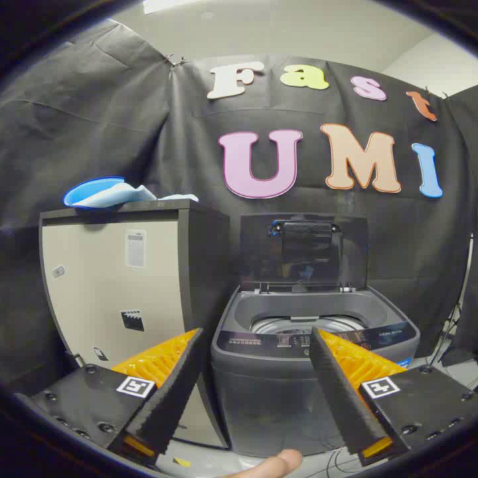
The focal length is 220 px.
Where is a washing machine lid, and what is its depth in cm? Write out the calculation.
Location: (302, 249)
Endpoints: (240, 252), (366, 252)
Size in the image = 366 - 240 = 126 px
Real size ≈ 34.0 cm
Distance = focal length · real size / size in the image = 220 · 34.0 / 126 = 59.4 cm
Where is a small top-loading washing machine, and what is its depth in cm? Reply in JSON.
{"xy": [302, 289], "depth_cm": 55.7}
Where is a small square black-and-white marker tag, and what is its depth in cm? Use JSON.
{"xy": [137, 387], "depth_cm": 5.5}
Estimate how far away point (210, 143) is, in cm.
73.0
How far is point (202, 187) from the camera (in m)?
0.75
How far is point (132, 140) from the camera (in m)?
0.58
